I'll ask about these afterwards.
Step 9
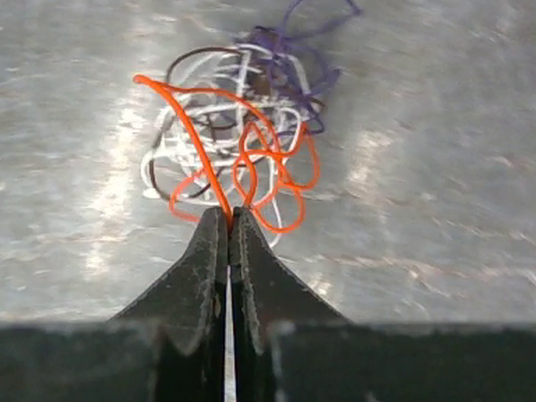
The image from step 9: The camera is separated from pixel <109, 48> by thirty centimetres.
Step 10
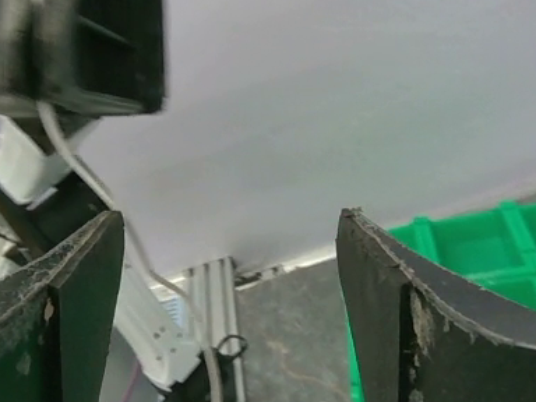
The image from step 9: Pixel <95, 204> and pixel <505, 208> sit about twenty-three centimetres from each other.
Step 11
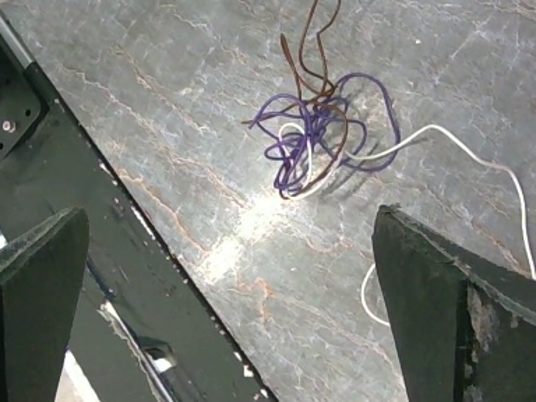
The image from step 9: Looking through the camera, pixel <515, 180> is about thirty centimetres away.
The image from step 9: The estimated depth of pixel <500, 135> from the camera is thirty centimetres.
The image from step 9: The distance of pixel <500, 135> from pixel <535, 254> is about seven centimetres.
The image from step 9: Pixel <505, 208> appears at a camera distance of thirty centimetres.
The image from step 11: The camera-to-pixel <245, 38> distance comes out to thirty-eight centimetres.
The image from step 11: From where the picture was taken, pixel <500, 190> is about thirty-one centimetres away.
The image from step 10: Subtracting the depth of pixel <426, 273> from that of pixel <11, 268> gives one hundred seven centimetres.
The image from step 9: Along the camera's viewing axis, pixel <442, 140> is thirty centimetres out.
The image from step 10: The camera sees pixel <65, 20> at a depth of fifteen centimetres.
